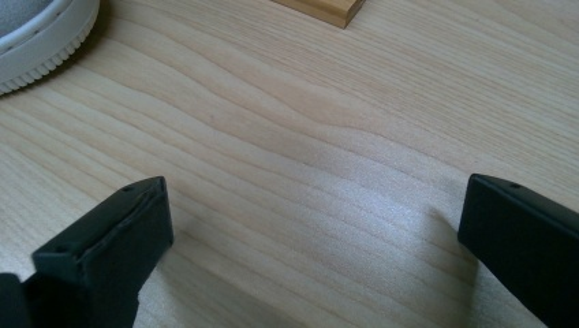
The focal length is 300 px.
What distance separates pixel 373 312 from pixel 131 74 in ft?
0.438

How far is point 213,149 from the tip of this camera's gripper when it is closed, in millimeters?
39

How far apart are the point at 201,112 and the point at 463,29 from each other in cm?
13.0

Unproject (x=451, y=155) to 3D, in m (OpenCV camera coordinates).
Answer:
(0.062, -0.003, 0.113)

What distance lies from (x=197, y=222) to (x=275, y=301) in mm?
36

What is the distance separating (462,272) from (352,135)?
0.194 feet

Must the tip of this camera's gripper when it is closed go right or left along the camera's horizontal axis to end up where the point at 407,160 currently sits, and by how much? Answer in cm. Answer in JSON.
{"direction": "right", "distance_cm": 3.6}

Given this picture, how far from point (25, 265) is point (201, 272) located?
0.056 meters

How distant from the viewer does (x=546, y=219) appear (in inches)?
2.43

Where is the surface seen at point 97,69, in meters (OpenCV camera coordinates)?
(-0.085, -0.042, 0.132)

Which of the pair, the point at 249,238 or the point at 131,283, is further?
the point at 249,238

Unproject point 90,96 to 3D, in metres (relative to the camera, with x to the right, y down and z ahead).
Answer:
(-0.084, -0.029, 0.125)

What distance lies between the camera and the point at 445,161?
11.2cm

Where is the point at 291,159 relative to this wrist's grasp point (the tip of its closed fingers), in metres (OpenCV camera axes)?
(-0.008, -0.008, 0.000)

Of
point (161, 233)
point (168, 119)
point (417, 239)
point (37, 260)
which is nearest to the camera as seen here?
point (37, 260)

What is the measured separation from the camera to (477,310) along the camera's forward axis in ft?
0.293

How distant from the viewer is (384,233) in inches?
3.92

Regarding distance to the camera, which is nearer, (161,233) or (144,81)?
(161,233)

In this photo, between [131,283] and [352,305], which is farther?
[352,305]

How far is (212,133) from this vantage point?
117 millimetres

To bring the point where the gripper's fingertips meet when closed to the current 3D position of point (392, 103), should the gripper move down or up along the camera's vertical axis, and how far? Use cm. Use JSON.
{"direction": "up", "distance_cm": 3.2}

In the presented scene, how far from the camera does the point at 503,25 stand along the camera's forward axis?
14.4cm

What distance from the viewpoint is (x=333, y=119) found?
0.120 metres

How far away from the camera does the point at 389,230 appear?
3.93 inches

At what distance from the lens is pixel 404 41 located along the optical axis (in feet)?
0.456

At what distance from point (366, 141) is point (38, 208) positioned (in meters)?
0.121

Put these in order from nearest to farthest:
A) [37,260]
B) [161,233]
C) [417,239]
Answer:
[37,260]
[161,233]
[417,239]
